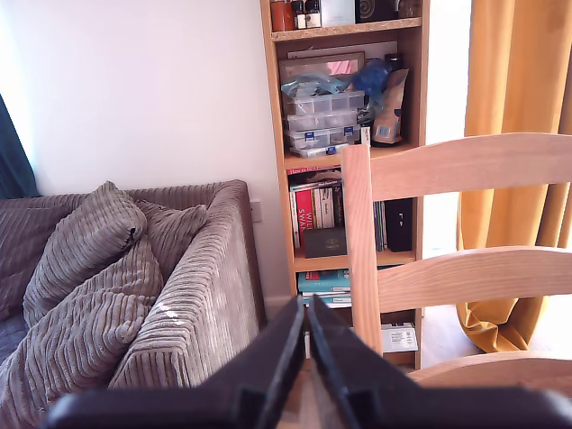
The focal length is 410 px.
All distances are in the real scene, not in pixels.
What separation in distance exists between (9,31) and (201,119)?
1.971ft

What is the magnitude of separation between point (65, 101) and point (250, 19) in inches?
24.71

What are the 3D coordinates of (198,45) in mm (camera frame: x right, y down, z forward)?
(-258, -500, 1209)

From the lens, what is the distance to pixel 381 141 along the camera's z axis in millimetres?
1095

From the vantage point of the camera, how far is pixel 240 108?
1278mm

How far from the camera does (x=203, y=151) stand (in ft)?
4.37

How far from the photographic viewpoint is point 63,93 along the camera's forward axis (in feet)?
4.15

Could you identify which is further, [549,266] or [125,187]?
[125,187]

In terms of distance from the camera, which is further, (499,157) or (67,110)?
(67,110)

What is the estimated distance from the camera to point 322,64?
1063mm

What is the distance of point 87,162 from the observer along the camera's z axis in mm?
1347

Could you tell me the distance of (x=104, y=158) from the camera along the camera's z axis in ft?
4.40

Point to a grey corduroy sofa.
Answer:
[114,287]

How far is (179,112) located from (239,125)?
18.9 centimetres

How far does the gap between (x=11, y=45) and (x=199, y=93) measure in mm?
565

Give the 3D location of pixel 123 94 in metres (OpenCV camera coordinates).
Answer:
(-0.500, -0.372, 1.265)

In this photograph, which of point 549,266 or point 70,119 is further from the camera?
point 70,119

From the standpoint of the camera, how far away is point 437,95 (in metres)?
1.19
